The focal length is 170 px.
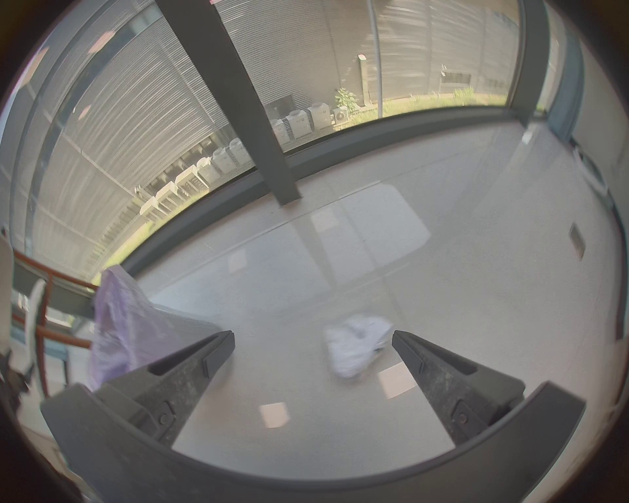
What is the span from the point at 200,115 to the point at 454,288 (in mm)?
702

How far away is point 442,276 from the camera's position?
0.975 ft

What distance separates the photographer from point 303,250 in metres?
0.391

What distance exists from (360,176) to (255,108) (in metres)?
0.317

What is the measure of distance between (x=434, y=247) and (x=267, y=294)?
386 millimetres

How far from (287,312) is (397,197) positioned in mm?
378

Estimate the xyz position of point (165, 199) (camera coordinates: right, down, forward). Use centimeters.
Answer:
(-49.0, -17.2, 43.8)

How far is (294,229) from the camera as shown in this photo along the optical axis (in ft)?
1.374

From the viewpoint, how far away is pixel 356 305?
0.318 metres

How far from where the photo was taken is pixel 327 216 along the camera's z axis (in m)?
0.413

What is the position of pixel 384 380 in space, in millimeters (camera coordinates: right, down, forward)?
(130, 235, 249)

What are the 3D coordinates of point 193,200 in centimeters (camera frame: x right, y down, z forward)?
(-40.1, -17.0, 48.4)

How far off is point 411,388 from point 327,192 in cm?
48.4

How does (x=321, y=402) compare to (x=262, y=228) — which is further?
(x=262, y=228)

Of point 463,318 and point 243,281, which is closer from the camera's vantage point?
point 463,318

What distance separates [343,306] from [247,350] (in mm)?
228

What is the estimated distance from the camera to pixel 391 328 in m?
0.287

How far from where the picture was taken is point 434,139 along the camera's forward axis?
44.3 centimetres

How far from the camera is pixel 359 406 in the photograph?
0.238 metres

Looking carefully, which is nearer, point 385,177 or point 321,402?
point 321,402

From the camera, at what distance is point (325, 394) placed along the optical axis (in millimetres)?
259
